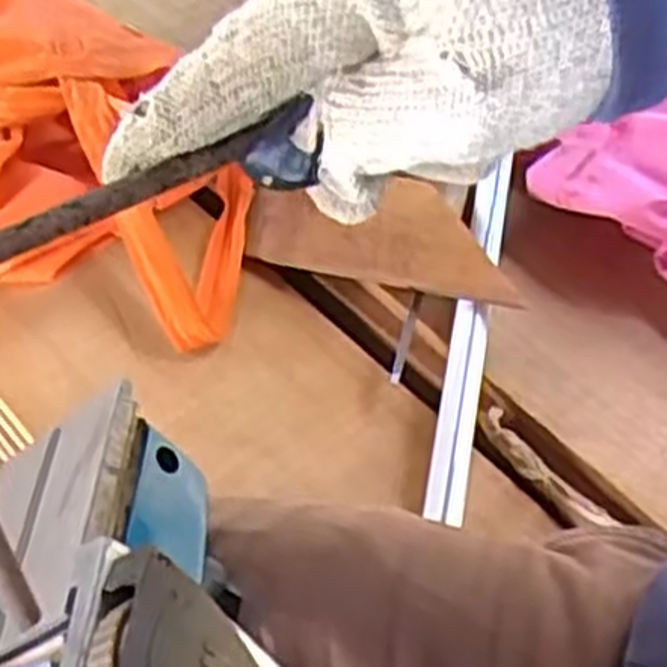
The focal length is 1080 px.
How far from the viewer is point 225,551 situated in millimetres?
407

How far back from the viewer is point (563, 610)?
1.266ft

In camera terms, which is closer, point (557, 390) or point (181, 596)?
point (181, 596)

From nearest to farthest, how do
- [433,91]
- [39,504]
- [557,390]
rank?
[433,91] → [39,504] → [557,390]

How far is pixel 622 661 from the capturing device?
1.202 feet

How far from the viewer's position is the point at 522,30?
273mm

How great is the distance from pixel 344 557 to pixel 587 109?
18.8 centimetres

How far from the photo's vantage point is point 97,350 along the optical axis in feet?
2.119

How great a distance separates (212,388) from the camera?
63.2cm

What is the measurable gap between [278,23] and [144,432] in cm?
14.7

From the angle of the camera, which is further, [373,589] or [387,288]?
[387,288]

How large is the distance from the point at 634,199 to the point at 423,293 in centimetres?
13.7

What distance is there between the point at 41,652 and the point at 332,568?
4.90 inches

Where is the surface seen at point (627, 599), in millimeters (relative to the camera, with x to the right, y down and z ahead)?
(104, 94, 395)

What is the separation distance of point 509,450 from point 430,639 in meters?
0.250

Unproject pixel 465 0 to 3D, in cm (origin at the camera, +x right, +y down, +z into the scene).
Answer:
(3.3, -8.4, 27.0)

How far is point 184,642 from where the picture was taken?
0.286m

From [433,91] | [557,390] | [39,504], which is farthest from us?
[557,390]

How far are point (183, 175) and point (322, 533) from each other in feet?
0.550

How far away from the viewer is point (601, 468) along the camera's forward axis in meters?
0.597

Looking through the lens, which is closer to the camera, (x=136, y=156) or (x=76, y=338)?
(x=136, y=156)

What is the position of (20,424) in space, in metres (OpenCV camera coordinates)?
(-0.180, 0.052, 0.617)

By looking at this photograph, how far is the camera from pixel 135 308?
0.665 metres
